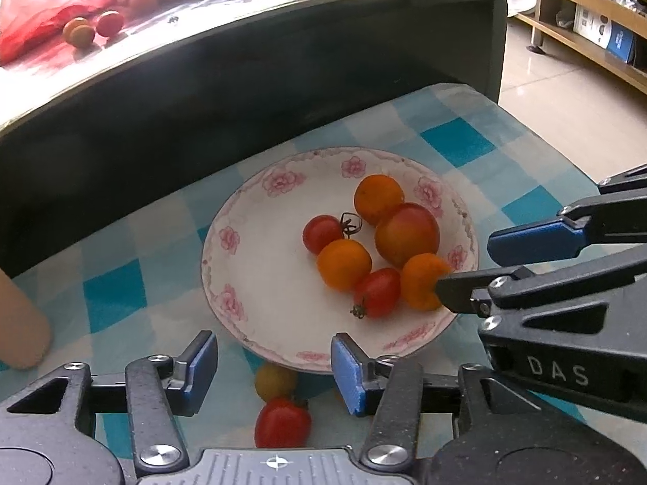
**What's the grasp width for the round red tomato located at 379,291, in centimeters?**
Maybe 2.8 centimeters.

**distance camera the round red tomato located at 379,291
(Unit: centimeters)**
About 22.0 centimeters.

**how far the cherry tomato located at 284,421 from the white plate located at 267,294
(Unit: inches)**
Roughly 3.7 inches in a straight line.

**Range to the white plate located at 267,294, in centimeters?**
Depth: 25.8 centimeters.

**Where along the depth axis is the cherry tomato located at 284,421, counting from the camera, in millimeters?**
It's about 188 millimeters away.

